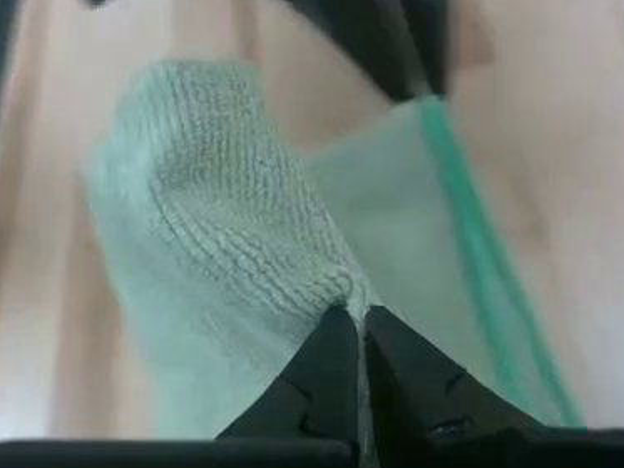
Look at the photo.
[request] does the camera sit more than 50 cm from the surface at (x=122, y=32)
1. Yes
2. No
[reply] 2
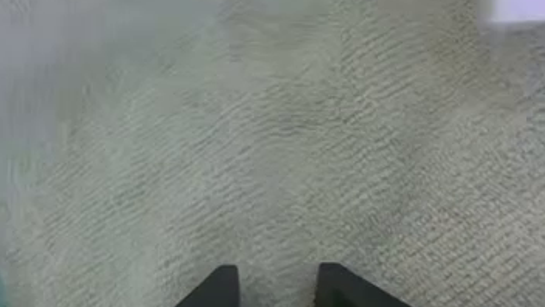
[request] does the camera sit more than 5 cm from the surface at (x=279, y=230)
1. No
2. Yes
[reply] 2
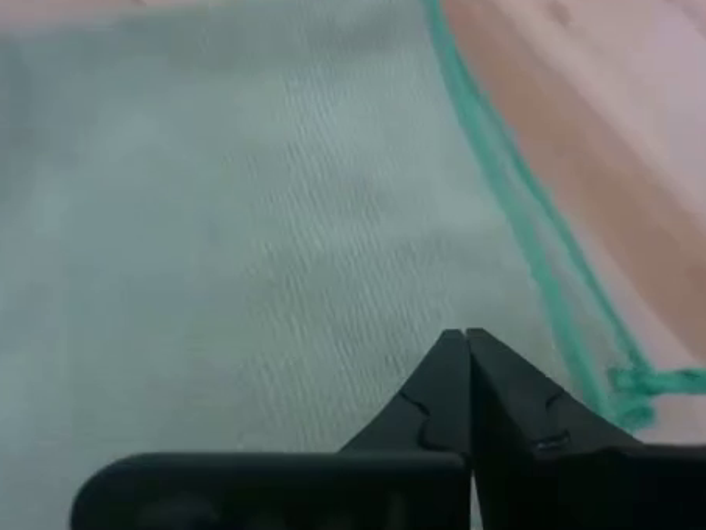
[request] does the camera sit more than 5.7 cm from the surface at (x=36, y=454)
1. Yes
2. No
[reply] 1
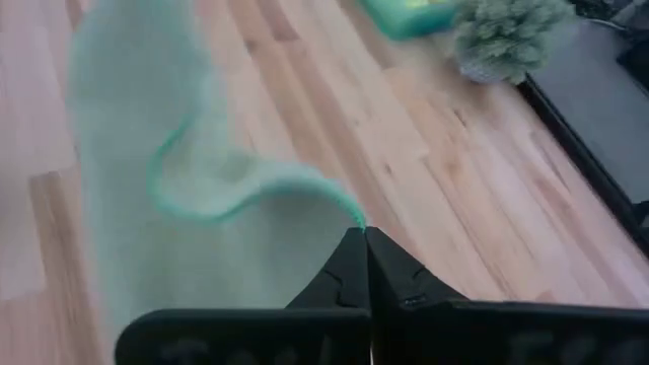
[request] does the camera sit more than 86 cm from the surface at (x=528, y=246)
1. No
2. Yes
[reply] 1
